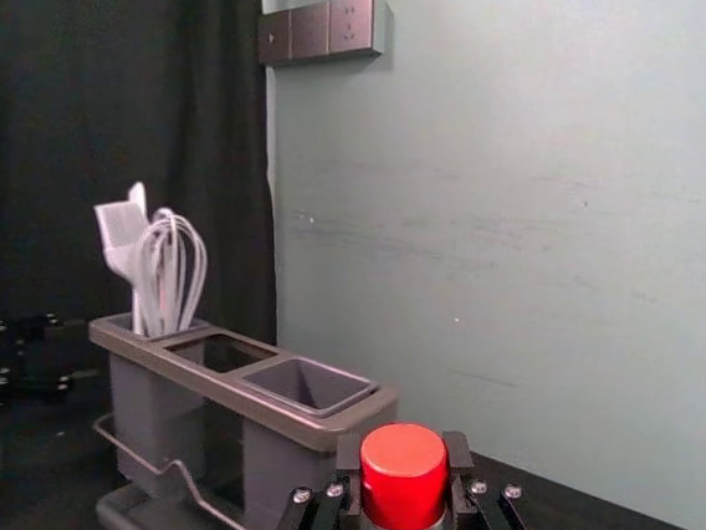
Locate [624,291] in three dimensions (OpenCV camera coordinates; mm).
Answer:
(369, 36, 650)

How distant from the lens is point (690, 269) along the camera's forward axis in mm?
601

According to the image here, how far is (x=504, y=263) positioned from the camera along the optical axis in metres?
0.743

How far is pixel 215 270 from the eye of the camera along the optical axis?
0.977 metres

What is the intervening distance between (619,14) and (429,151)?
311 millimetres

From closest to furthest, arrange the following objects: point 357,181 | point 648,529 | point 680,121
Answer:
point 648,529 < point 680,121 < point 357,181

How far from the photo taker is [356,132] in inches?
34.16

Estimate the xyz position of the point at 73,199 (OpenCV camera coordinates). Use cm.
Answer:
(-45.4, -10.6, 80.7)

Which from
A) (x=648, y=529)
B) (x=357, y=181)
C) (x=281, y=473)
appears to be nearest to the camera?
(x=281, y=473)

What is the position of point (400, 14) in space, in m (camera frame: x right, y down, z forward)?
(0.077, -0.403, 0.785)

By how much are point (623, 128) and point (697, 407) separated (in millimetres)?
375

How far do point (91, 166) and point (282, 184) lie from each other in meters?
0.338

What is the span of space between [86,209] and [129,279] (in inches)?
22.39

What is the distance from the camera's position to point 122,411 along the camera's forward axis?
1.168ft

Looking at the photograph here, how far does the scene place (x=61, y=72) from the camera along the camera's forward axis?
761mm

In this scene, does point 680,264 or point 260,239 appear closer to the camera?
point 680,264

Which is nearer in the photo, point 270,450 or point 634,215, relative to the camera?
point 270,450

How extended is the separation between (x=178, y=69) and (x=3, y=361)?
2.047 ft

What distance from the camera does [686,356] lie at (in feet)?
2.018

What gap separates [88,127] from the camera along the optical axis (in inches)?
31.43

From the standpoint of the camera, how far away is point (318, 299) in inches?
38.30

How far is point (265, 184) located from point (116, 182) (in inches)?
10.36
